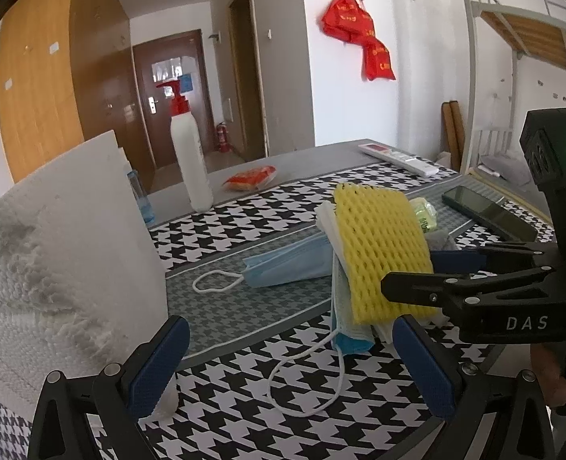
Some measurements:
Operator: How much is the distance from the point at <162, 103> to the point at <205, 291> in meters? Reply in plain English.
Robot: About 3.69 metres.
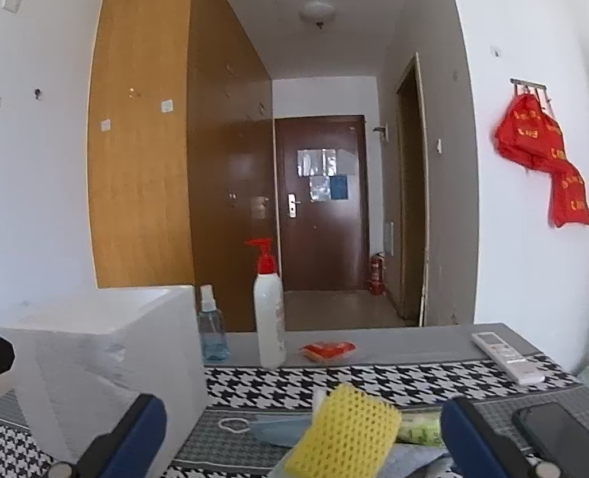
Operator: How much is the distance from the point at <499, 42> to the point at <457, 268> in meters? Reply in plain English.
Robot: About 1.13 metres.
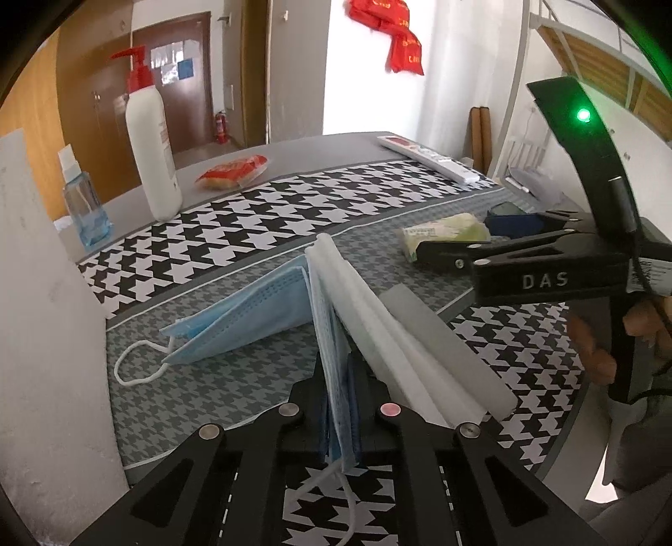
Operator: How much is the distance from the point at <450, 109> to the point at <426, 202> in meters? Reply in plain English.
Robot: About 1.81 metres.
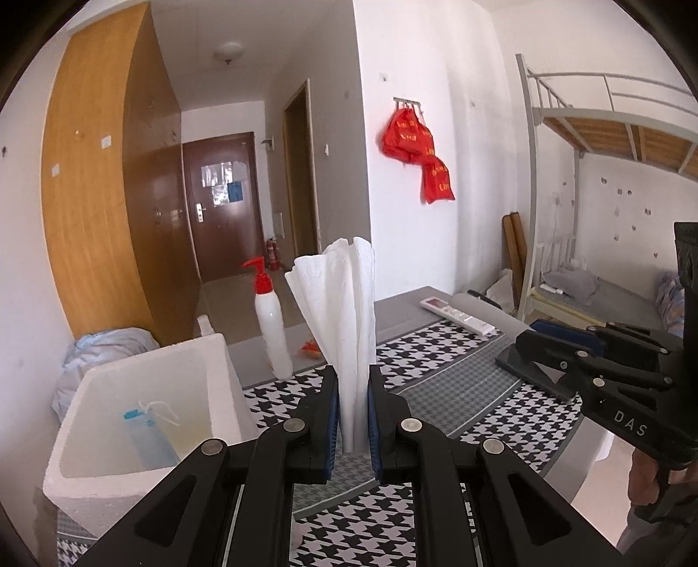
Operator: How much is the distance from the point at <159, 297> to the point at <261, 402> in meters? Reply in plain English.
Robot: About 1.42 metres.
